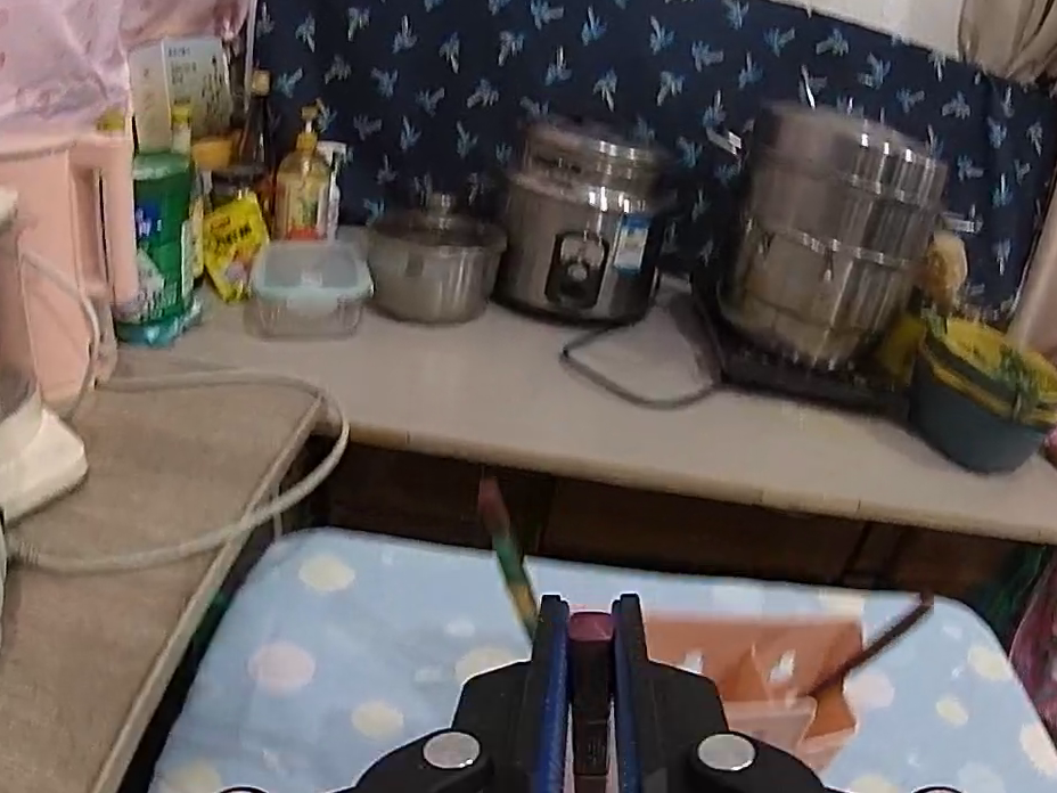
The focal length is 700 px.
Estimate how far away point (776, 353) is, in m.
0.894
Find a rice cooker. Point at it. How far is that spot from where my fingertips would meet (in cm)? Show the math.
Where the fingertips would meet: at (588, 613), depth ~ 13.1 cm
Rice cooker: at (584, 198), depth ~ 85.7 cm
Forward = object depth - fingertip depth = 85.7 - 13.1 = 72.6 cm
Right of the fingertips ~ -0.6 cm
Down from the fingertips ~ -32.9 cm
Distance = sqrt(forward**2 + right**2 + down**2) = sqrt(72.6**2 + (-0.6)**2 + (-32.9)**2) = 79.7 cm
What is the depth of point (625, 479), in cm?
68.6
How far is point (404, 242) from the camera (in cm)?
82.1
